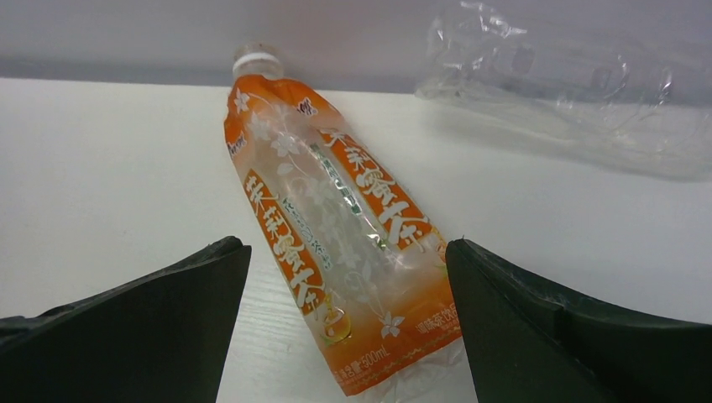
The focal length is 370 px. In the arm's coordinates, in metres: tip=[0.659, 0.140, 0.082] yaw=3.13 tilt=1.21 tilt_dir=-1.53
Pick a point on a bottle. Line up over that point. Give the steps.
Bottle: pixel (357, 243)
Where the gripper would land: (353, 256)
Offset right in the picture ≈ 0.002 m
Offset up in the picture ≈ 0.006 m
Picture right, in the arm's axes = (cos(yaw), sin(yaw)) = (cos(3.13), sin(3.13)) = (-1.000, 0.012)
Picture up, in the arm's axes = (-sin(yaw), cos(yaw)) = (-0.012, -1.000)
Move = offset right × picture right + offset up × picture up = 0.002 × (-1.000, 0.012) + 0.006 × (-0.012, -1.000) = (-0.002, -0.006) m
Target = tip + move = (0.659, 0.140) + (-0.002, -0.006) = (0.657, 0.134) m
Distance to move = √((-0.002)² + (-0.006)²) = 0.006 m
Lined up already (within 0.02 m)? 0.006 < 0.02, so yes
